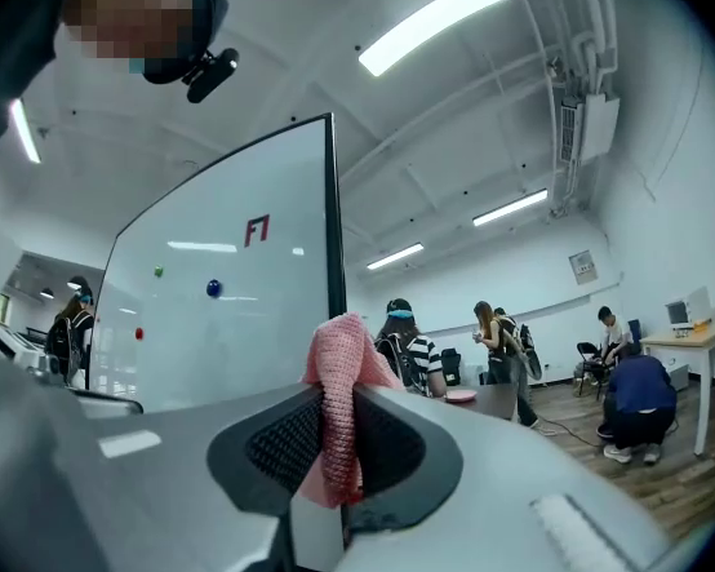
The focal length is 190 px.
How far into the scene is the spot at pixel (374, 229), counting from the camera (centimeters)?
362.5 cm
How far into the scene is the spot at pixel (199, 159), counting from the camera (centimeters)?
203.6 cm
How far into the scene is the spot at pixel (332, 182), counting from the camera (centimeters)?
30.8 cm
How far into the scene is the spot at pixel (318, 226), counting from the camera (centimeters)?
28.7 cm
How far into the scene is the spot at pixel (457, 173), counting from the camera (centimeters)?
248.8 cm
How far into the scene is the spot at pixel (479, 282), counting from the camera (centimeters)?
367.6 cm
